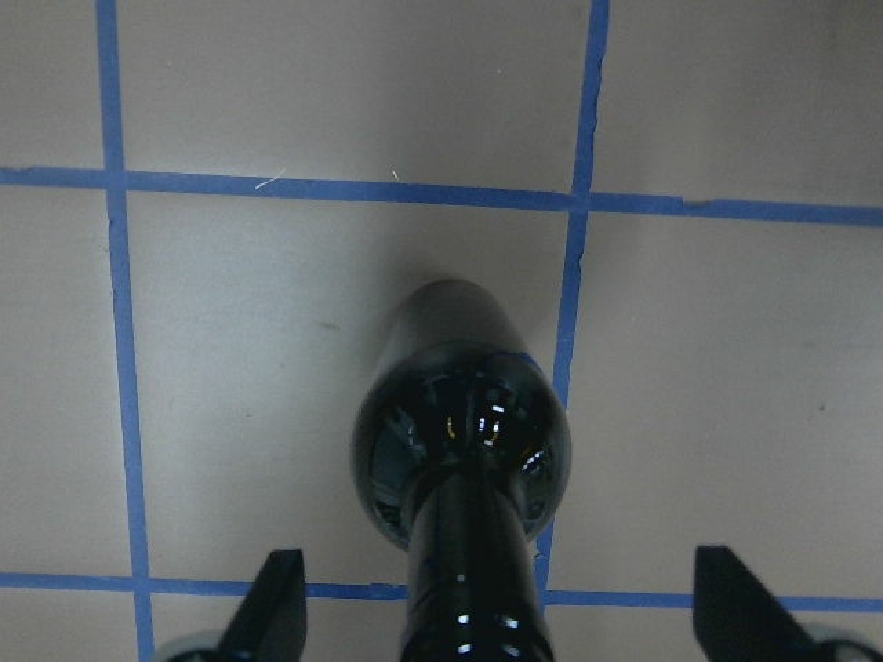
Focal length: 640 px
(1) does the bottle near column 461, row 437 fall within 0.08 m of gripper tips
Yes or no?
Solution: yes
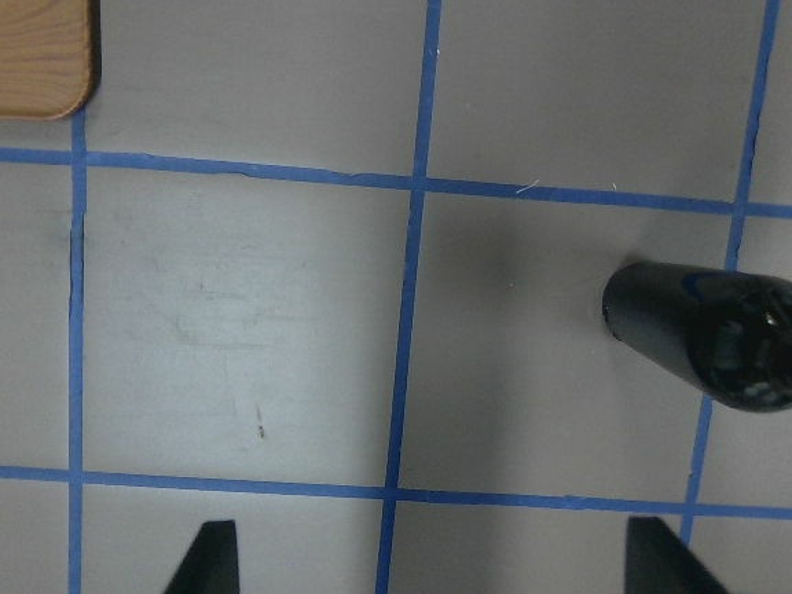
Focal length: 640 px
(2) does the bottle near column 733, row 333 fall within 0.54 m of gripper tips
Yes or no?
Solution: yes
